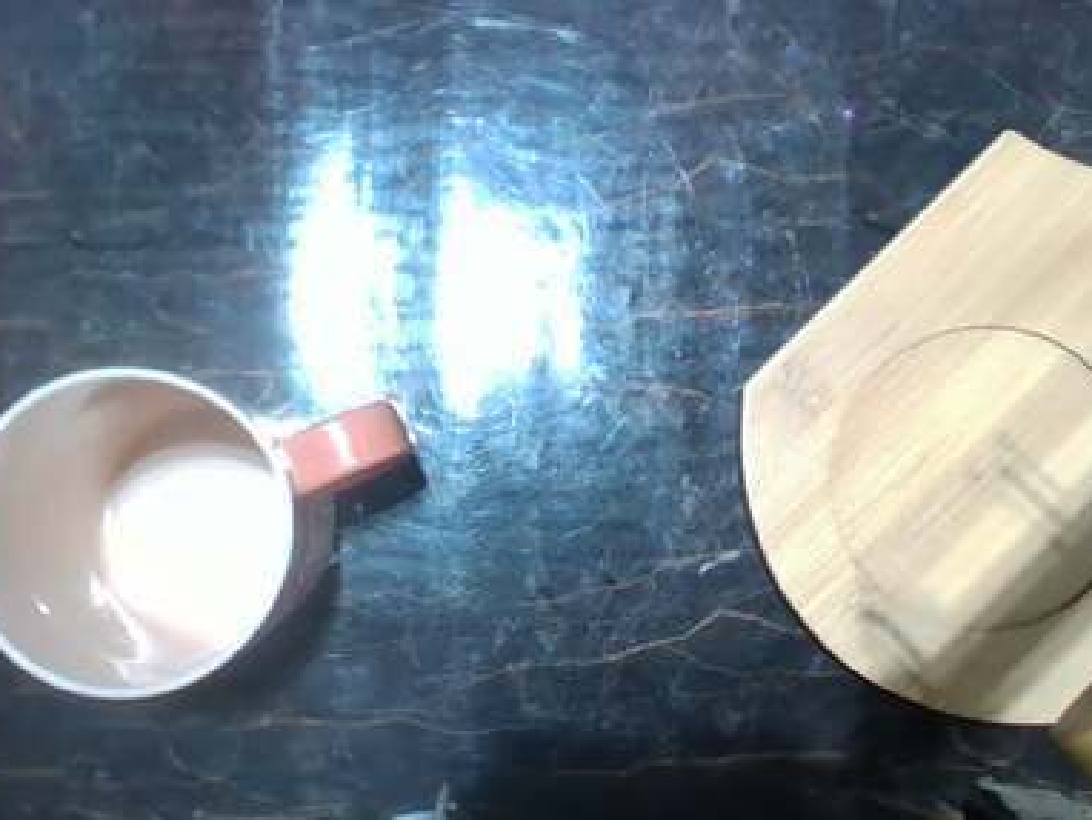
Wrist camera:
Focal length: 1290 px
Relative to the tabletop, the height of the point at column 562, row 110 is 0.0 inches.
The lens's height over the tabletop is 16.6 inches.
